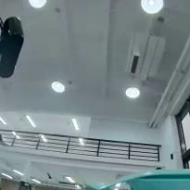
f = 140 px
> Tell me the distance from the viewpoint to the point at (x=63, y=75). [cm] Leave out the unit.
531.8
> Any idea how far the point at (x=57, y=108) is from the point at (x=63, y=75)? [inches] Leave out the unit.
66.2
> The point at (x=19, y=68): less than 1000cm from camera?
Yes.
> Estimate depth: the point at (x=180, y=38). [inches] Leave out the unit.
144.0
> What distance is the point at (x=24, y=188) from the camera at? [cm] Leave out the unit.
82.6
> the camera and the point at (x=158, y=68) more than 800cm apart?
No.
